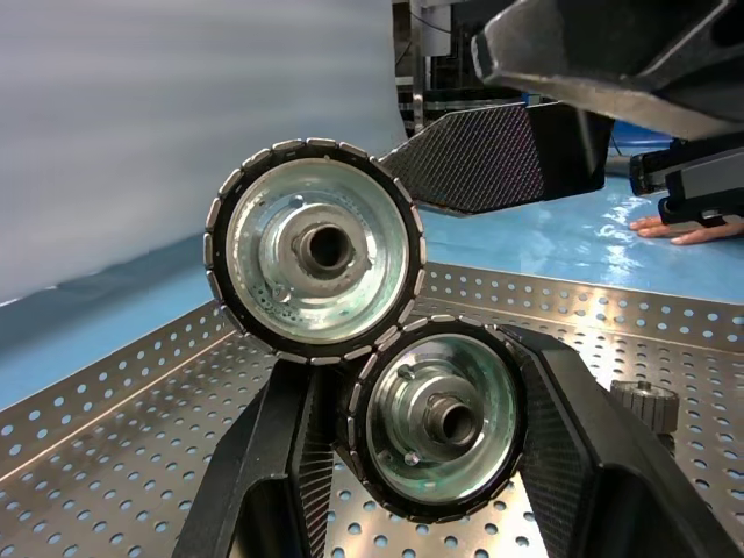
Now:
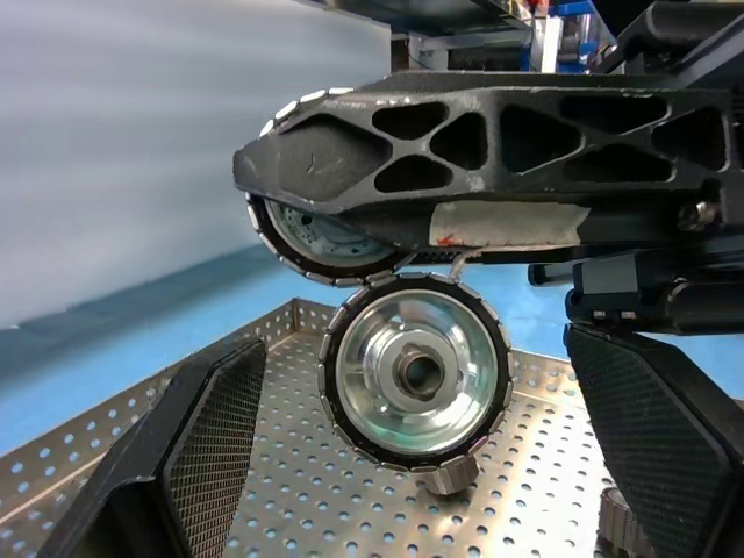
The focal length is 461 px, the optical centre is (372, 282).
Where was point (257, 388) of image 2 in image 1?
on the gripper
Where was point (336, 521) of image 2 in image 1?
hidden
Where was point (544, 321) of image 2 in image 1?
[554, 259]
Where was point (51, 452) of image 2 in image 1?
[107, 379]
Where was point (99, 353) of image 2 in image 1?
[134, 306]
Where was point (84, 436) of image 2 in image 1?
[133, 366]
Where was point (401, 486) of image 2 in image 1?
hidden
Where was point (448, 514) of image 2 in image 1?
hidden
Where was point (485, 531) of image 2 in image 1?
hidden
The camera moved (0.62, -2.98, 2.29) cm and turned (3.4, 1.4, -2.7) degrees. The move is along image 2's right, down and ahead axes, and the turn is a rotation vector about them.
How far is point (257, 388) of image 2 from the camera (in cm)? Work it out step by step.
Match in image 1: it moves with the camera, so can't triangulate
Depth by eye ≈ 9.5 cm
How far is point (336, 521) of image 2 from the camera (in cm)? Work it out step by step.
Match in image 1: hidden, so can't triangulate
Depth by eye ≈ 26.3 cm
